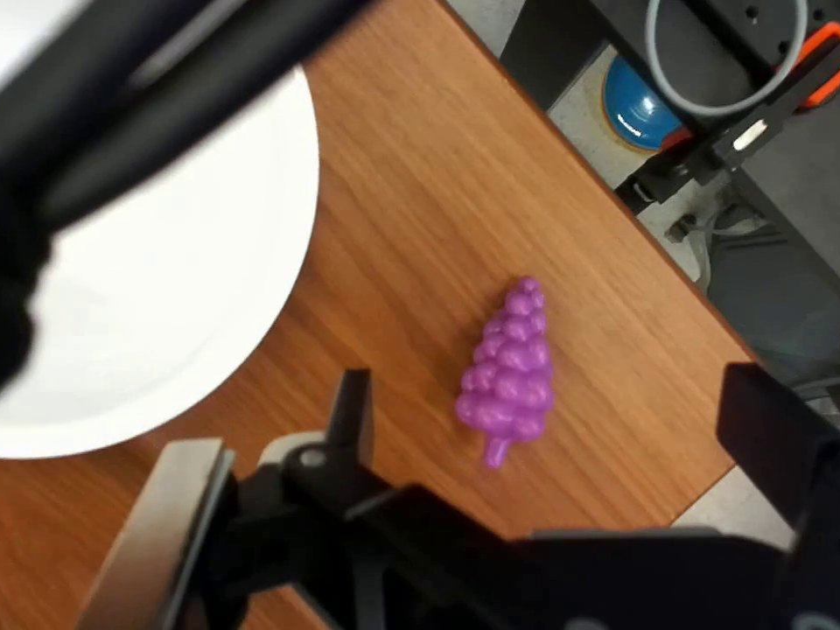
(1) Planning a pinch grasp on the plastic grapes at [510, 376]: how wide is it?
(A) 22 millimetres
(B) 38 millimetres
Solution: B
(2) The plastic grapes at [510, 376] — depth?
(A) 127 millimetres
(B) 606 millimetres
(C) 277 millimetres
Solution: C
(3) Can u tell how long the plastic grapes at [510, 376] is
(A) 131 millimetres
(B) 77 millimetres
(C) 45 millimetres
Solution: B
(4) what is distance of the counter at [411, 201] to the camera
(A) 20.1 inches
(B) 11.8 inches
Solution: B
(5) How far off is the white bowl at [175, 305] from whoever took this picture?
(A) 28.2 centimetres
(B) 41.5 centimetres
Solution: A
